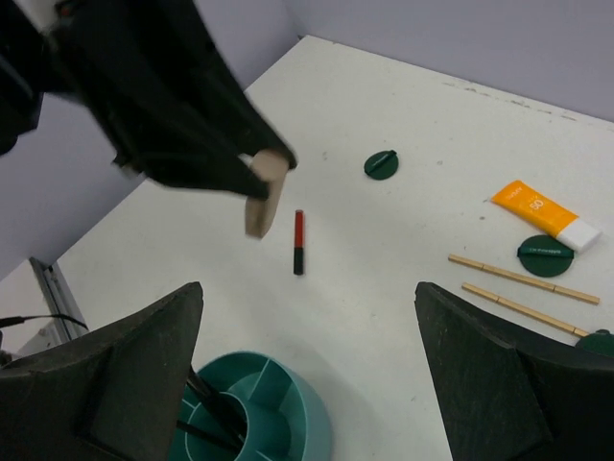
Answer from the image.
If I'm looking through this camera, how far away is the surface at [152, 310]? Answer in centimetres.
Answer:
11 centimetres
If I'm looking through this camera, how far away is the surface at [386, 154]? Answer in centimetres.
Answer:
56 centimetres
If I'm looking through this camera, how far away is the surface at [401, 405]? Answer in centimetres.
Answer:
39 centimetres
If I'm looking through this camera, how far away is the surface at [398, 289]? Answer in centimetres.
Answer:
46 centimetres
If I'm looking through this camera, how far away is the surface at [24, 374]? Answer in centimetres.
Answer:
6 centimetres
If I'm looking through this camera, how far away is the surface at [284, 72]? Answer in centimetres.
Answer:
79 centimetres
